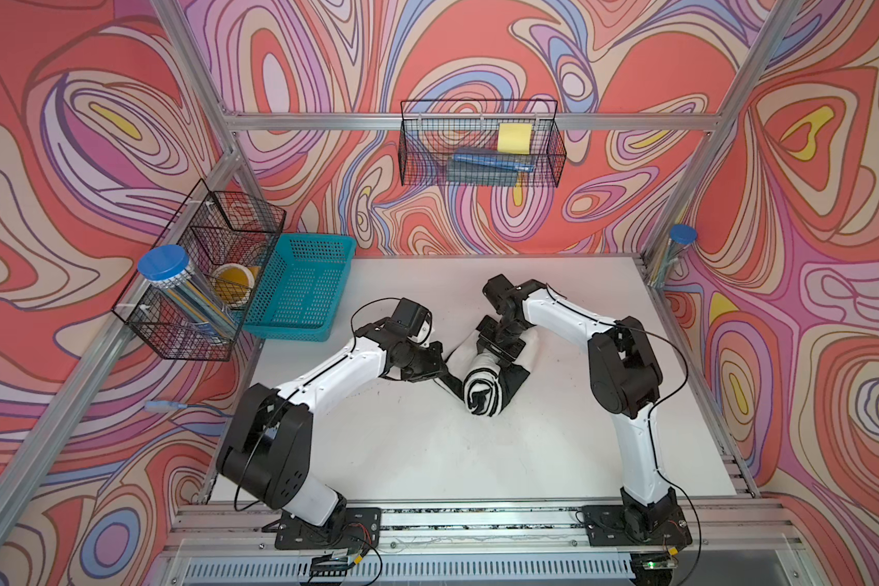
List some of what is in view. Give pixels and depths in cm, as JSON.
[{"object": "teal plastic basket", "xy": [298, 295], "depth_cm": 112.9}, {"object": "blue pen in basket", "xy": [480, 160], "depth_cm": 89.4}, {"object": "yellow white cup", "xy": [233, 285], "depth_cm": 71.6}, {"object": "blue cap tube on frame", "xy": [681, 237], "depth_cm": 103.7}, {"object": "yellow sticky note pad", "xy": [512, 138], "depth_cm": 90.9}, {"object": "aluminium rail front", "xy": [495, 529], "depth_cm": 76.0}]
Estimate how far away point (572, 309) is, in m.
0.648
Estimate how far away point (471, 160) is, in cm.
89.8
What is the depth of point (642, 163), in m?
1.018
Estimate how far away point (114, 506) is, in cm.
62.6
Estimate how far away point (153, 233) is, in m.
0.706
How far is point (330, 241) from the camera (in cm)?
114.1
